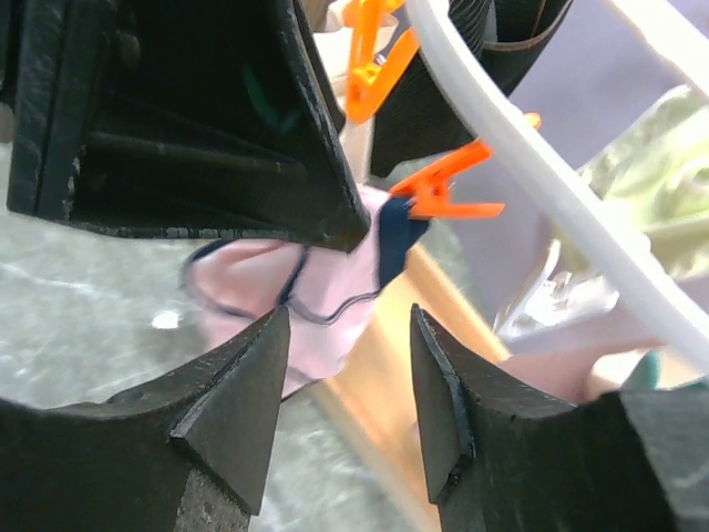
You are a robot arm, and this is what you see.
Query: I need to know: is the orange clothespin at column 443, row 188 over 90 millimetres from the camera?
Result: yes
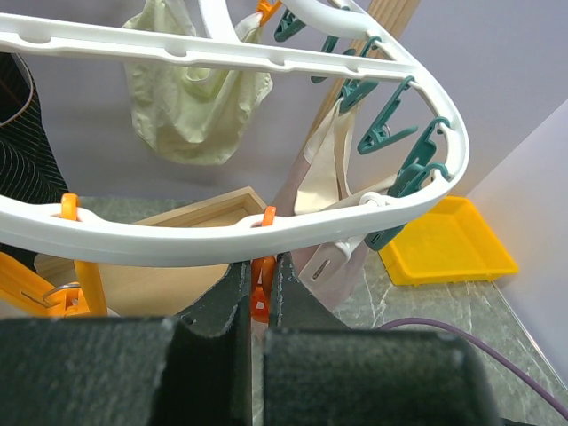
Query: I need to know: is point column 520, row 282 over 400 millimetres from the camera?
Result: yes
